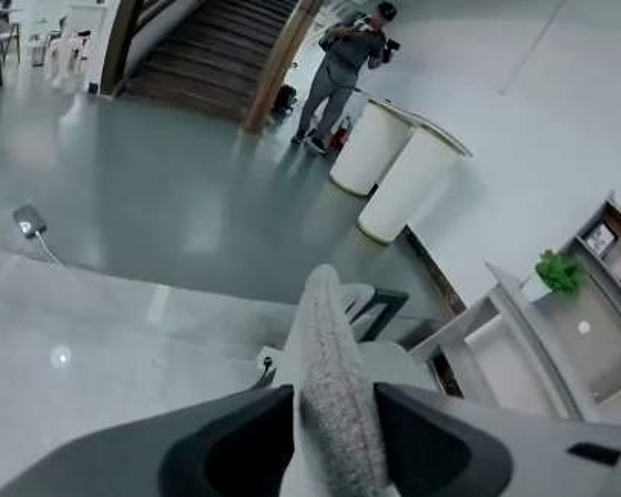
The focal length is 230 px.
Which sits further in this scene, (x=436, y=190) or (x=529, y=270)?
(x=436, y=190)

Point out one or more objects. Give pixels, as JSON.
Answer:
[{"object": "person", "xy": [345, 69]}, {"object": "plant", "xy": [558, 272]}, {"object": "backrest", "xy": [333, 370]}, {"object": "staircase", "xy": [209, 23]}]

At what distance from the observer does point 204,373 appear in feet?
2.242

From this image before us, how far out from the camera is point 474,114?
4.322 feet

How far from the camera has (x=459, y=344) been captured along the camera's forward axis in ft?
3.066

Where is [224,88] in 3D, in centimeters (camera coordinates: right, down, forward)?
(-86.3, -159.6, 203.5)

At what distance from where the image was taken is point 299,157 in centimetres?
209.5

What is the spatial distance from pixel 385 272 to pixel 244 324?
77.7cm

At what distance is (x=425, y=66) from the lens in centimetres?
189.2

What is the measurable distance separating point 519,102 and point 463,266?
1132mm

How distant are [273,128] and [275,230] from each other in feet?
6.674

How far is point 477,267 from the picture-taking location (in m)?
1.128

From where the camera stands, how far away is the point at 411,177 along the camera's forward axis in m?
1.197

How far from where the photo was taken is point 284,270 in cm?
88.0

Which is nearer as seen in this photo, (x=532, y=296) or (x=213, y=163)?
(x=532, y=296)

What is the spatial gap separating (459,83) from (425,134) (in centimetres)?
102.7

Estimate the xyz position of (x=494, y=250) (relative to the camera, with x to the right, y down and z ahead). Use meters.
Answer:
(1.007, -0.007, 1.055)

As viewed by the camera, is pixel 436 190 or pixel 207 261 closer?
pixel 207 261
